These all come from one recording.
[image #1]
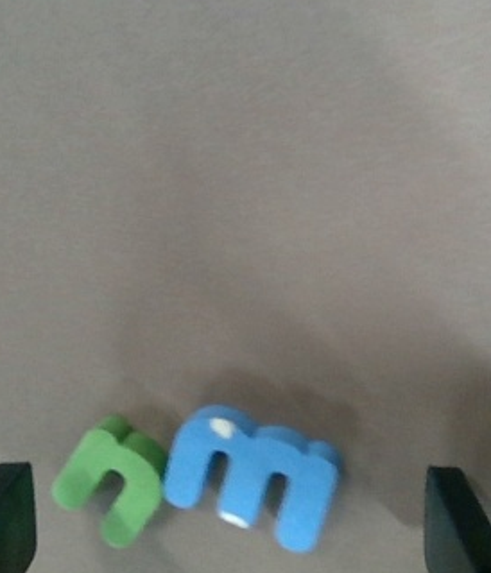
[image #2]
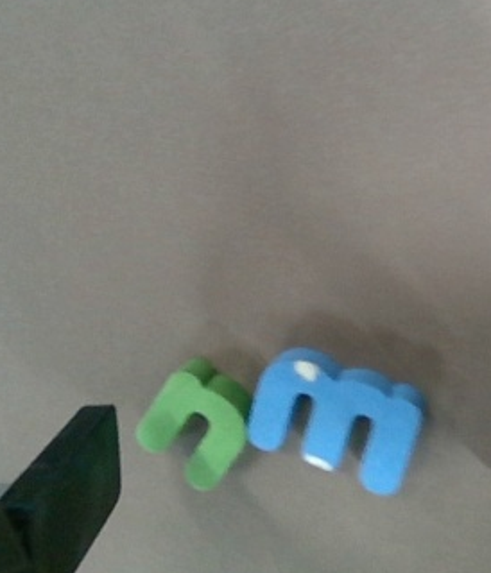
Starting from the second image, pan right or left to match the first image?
Right.
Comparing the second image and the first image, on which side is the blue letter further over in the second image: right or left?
Right.
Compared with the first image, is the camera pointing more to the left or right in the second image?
Left.
